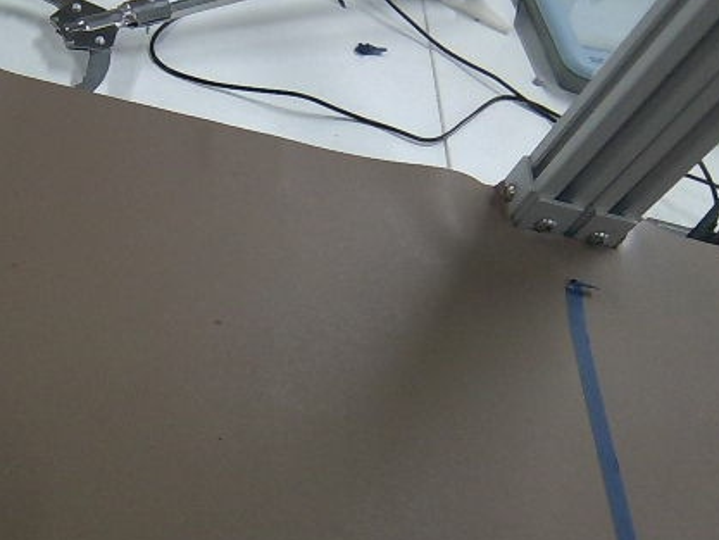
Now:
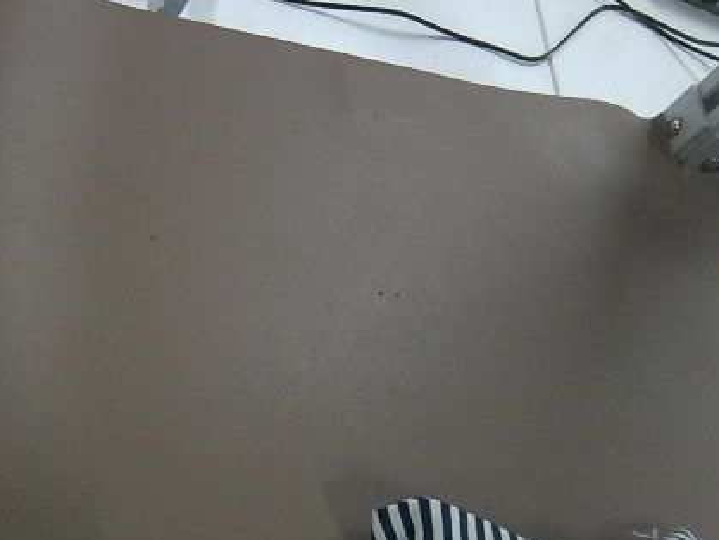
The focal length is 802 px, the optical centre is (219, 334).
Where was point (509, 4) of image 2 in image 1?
[411, 92]
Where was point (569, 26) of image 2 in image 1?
[466, 113]
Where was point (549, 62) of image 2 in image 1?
[444, 144]
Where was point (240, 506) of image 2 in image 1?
[62, 497]
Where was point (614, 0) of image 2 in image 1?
[510, 92]
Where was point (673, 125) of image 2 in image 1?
[509, 190]
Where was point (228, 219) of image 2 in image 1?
[86, 255]
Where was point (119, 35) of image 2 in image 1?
[9, 98]
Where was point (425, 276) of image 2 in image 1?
[263, 311]
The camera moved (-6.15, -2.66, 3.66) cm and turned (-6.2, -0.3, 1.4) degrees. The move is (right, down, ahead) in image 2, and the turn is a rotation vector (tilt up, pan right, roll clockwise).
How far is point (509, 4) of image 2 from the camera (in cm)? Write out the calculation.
Match in image 1: (411, 92)
Lens distortion: small
With the camera's turn undone = (411, 92) rotated by (6.2, 0.3, -1.4) degrees = (416, -12)
Parallax in x = 416 − 509 = -93 px
Pixels from centre = 416 − 219 = 197 px
Depth = (focal length × move right − pixels from centre × move ahead) ÷ parallax = (802 × (-6.15) − 197 × 3.66) ÷ (-93) = (-4932.3 − 721.02) ÷ (-93) = -5653.32 ÷ (-93) = 60.8 cm
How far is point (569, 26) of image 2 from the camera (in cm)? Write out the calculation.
Match in image 1: (466, 113)
Lens distortion: small
With the camera's turn undone = (466, 113) rotated by (6.2, 0.3, -1.4) degrees = (473, 10)
Parallax in x = 473 − 569 = -96 px
Pixels from centre = 473 − 219 = 254 px
Depth = (focal length × move right − pixels from centre × move ahead) ÷ parallax = (802 × (-6.15) − 254 × 3.66) ÷ (-96) = (-4932.3 − 929.64) ÷ (-96) = -5861.94 ÷ (-96) = 61.1 cm
